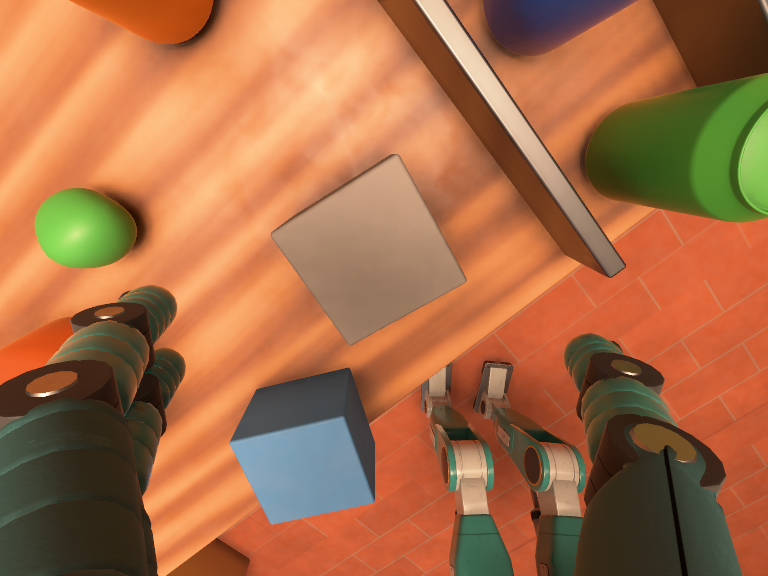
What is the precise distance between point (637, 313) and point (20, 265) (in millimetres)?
1414

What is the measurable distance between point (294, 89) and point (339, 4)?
5.2 cm

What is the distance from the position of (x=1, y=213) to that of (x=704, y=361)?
1.705 metres

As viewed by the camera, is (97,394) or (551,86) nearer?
(97,394)

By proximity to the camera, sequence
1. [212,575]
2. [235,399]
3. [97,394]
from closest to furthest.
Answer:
[97,394], [235,399], [212,575]

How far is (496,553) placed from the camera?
69.8 cm

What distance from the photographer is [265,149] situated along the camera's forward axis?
234mm

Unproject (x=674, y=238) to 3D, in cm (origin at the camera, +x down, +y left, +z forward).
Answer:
(-14.8, -87.0, 108.9)

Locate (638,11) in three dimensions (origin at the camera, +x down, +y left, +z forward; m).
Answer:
(-0.162, -0.149, 0.214)

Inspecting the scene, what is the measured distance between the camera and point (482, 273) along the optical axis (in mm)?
267

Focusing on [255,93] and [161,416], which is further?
[255,93]

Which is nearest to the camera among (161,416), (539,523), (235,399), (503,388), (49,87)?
(161,416)

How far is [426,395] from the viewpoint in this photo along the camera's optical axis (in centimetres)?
119.0

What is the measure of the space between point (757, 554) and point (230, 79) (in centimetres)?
255.0

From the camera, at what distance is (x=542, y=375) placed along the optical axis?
1.244 m

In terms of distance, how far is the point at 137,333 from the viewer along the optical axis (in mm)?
91

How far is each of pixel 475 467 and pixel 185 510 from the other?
0.607 metres

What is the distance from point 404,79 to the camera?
0.731 ft

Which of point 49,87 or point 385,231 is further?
point 49,87

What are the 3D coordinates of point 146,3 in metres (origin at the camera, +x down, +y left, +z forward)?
(-0.125, 0.104, 0.160)

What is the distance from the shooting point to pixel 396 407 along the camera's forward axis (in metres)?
1.275

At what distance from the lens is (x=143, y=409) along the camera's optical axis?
97 millimetres

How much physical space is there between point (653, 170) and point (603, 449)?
0.517 feet
